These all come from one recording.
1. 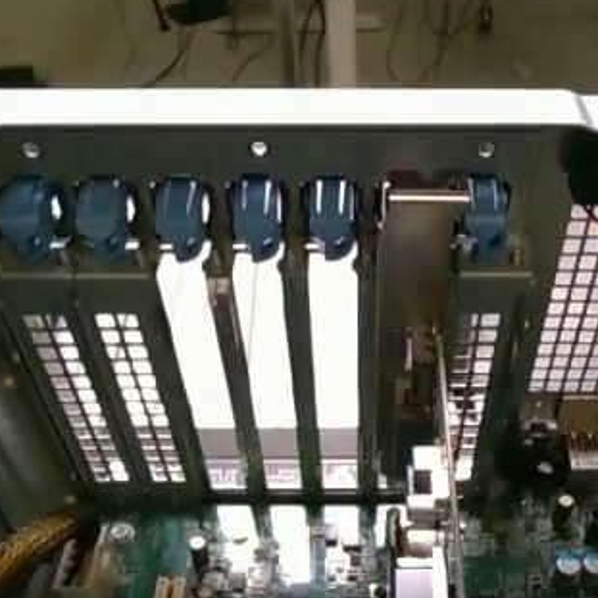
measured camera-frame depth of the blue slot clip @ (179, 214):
0.199 meters.
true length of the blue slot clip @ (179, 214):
0.022 meters.
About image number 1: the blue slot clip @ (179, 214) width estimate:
0.014 meters.
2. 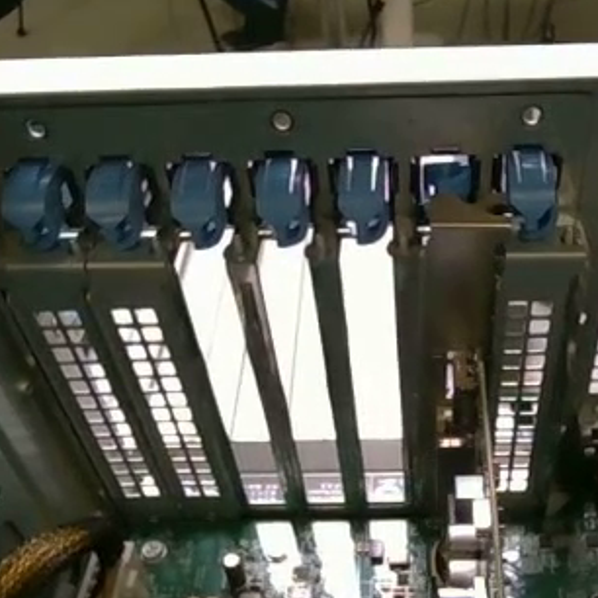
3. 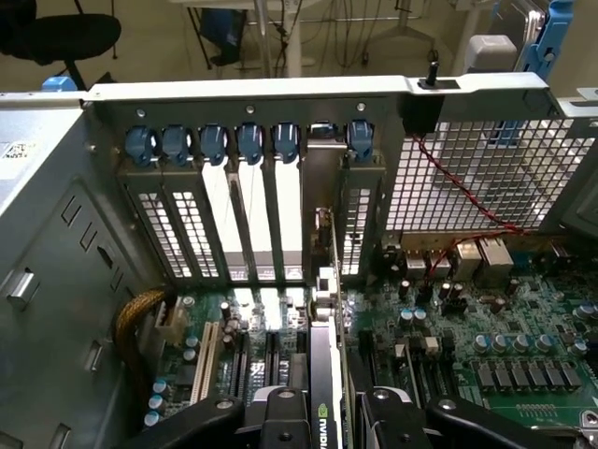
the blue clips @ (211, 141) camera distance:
0.198 meters.
